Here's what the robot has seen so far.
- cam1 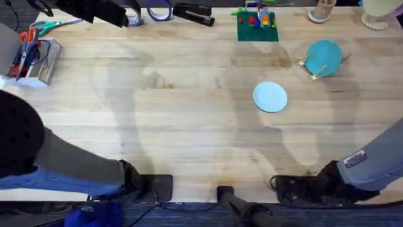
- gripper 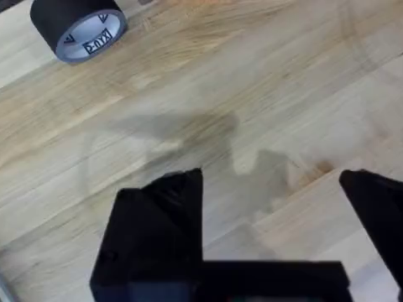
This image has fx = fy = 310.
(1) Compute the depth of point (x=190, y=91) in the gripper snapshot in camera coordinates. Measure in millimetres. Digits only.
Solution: 416
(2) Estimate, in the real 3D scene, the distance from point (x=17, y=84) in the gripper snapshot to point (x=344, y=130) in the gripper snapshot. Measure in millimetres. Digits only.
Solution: 447
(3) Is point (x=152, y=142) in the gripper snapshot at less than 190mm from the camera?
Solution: No.
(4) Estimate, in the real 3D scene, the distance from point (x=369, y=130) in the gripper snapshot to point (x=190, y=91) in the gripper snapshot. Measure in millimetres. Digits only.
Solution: 255
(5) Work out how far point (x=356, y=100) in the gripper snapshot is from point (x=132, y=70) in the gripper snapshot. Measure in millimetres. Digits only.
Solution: 312
